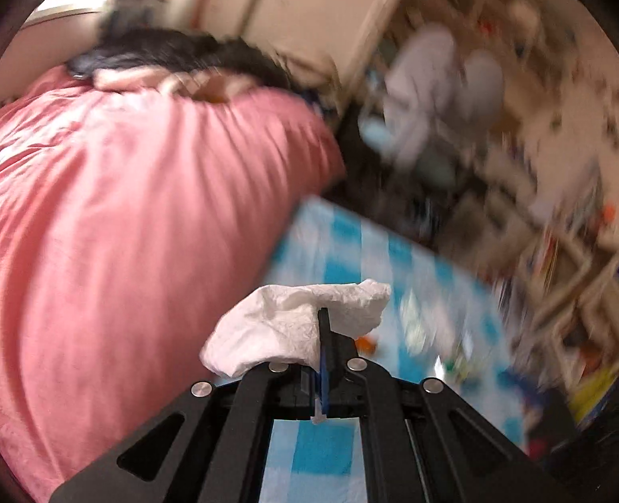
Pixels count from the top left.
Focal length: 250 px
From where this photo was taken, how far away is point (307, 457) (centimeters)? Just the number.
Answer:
15.7
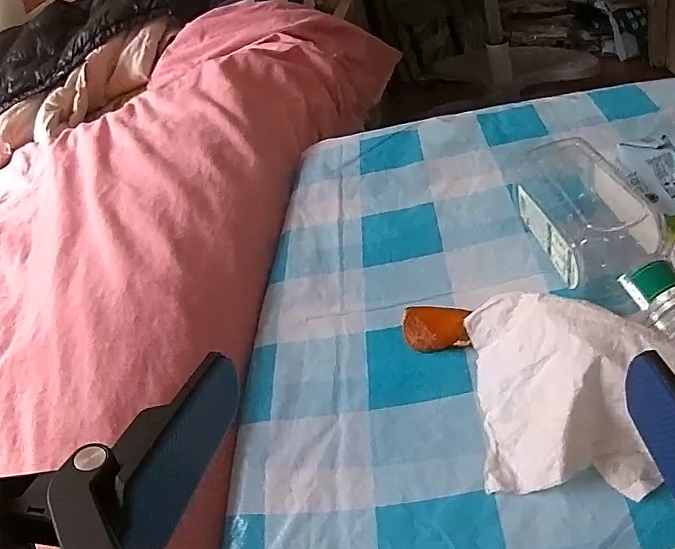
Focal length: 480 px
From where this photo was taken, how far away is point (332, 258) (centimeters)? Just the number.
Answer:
35.0
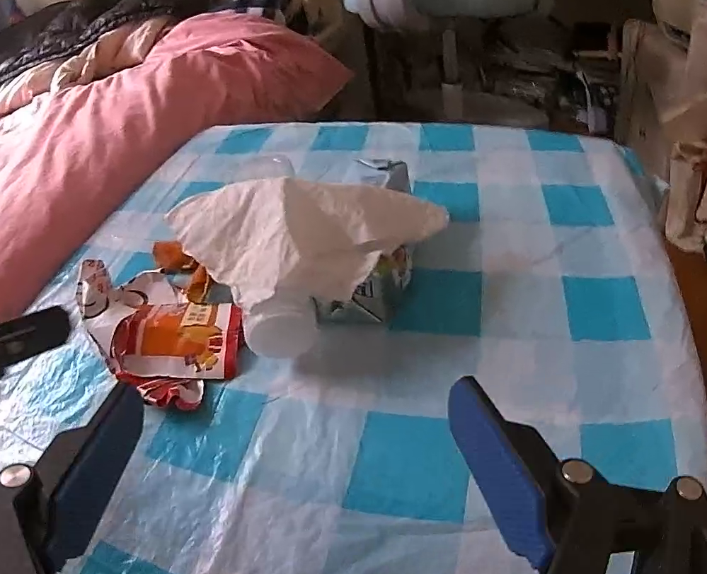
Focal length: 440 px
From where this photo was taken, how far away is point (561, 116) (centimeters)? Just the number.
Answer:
134.0
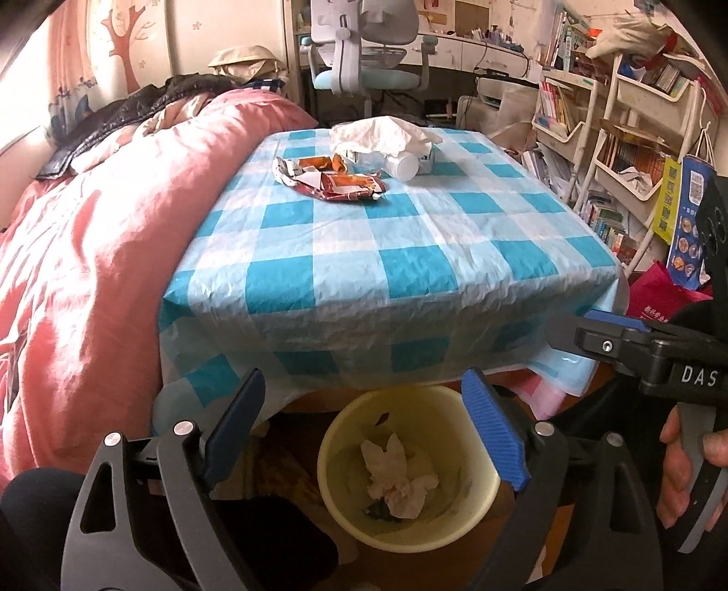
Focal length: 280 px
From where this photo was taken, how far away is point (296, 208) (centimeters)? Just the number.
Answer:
30.3
